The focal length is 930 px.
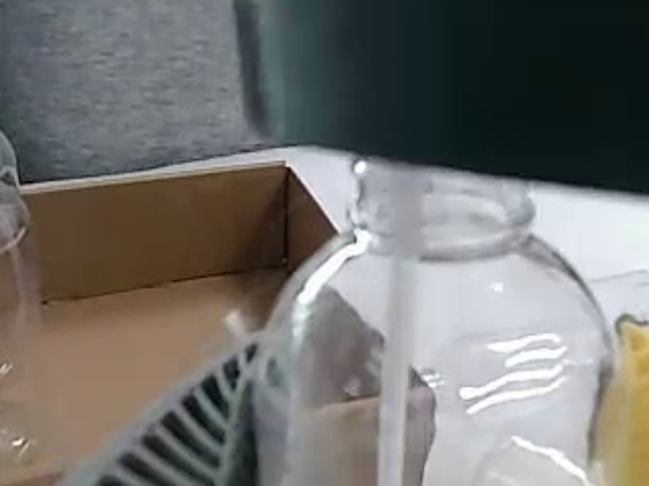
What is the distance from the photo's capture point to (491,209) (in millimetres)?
100

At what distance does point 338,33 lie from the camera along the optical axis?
0.081 m

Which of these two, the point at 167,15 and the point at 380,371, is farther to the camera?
the point at 167,15

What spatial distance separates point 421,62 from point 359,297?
0.118 ft

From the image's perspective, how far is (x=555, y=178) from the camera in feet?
0.217

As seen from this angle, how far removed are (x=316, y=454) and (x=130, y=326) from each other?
0.289 metres

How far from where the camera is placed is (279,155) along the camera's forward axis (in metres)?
0.526

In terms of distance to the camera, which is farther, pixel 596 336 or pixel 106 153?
pixel 106 153

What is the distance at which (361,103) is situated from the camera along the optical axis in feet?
0.267

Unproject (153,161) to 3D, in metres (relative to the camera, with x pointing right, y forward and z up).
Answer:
(-0.091, 0.501, 0.044)

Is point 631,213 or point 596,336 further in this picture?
point 631,213

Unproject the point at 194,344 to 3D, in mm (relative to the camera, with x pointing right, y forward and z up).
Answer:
(-50, 374, -39)

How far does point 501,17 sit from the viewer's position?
0.066 meters

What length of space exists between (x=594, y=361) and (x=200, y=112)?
0.414 meters

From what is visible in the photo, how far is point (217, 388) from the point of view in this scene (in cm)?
10.9

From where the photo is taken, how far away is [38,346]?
0.319 metres

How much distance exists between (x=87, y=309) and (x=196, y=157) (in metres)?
0.141

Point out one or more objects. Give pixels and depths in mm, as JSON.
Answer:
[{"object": "open brown cardboard box", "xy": [130, 241], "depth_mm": 394}]
